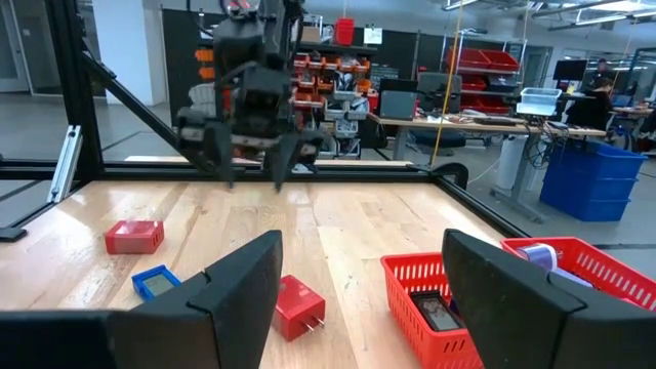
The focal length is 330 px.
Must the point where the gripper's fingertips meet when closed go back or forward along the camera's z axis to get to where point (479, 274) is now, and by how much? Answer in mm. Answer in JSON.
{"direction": "back", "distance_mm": 26}

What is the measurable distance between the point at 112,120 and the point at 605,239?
5257 mm

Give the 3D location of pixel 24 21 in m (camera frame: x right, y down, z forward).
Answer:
(-4.138, -2.229, 4.460)

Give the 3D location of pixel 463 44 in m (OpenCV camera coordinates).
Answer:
(1.787, -1.879, 4.383)

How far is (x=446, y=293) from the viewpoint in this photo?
1.202 ft

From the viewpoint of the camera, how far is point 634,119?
445.9 centimetres

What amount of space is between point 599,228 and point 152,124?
3254mm

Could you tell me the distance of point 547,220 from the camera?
2708mm

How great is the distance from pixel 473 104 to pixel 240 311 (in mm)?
3987

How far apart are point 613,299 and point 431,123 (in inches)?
91.43

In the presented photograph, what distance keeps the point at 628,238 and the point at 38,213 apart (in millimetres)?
3396

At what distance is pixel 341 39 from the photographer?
2.209m

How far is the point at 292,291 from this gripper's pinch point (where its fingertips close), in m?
0.247

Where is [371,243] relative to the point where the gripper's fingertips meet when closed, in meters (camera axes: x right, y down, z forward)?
(0.052, 0.068, 0.386)

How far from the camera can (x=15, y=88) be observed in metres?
4.553

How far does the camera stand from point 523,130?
2383 millimetres

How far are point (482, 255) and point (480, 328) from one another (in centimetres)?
1.9

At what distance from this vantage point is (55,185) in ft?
1.855

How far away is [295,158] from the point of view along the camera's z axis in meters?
0.441

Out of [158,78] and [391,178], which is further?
[158,78]

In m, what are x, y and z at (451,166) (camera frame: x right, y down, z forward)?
(0.290, -0.046, 0.788)

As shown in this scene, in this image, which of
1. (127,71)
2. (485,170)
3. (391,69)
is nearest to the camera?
(485,170)

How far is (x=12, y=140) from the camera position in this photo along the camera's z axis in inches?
115.65

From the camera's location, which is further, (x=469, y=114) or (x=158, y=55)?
(x=158, y=55)

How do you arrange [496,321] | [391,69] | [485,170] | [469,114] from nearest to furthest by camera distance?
[496,321]
[469,114]
[485,170]
[391,69]

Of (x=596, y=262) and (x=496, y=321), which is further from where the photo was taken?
(x=596, y=262)

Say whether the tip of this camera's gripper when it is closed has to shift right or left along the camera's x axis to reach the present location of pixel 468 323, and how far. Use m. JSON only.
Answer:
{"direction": "right", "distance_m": 0.027}
